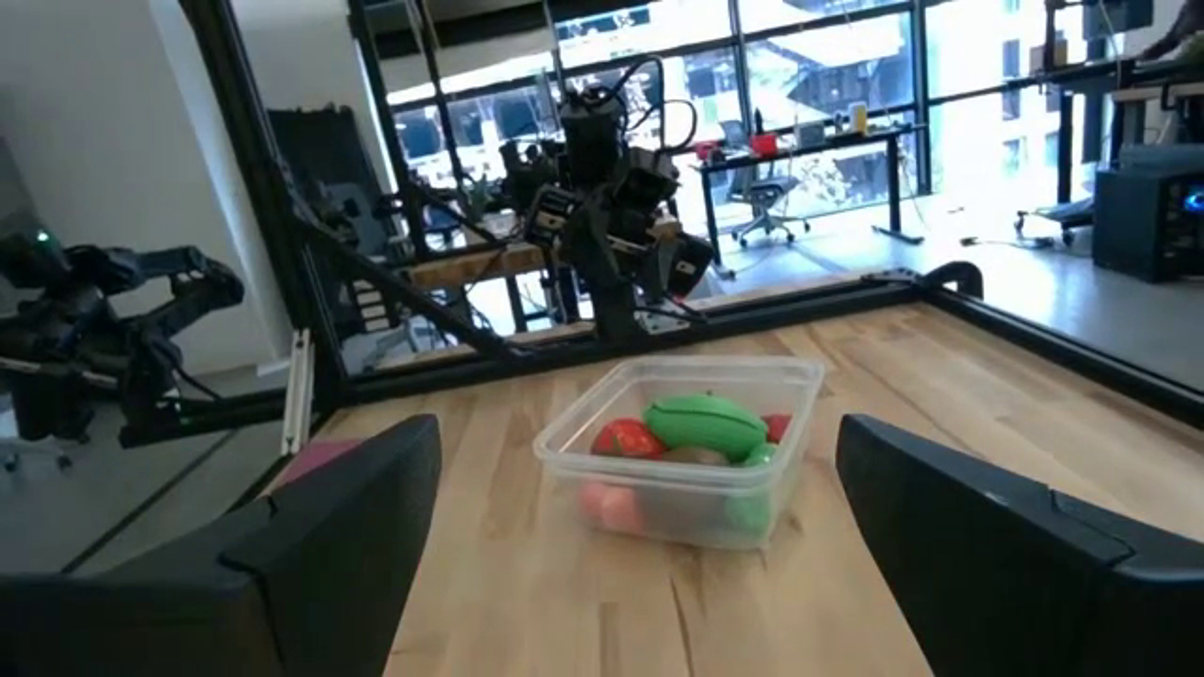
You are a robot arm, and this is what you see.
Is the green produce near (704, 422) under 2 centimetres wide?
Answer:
nope
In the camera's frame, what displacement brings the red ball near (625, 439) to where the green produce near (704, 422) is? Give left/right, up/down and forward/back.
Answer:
right: 5.5 centimetres / up: 1.4 centimetres / back: 1.1 centimetres
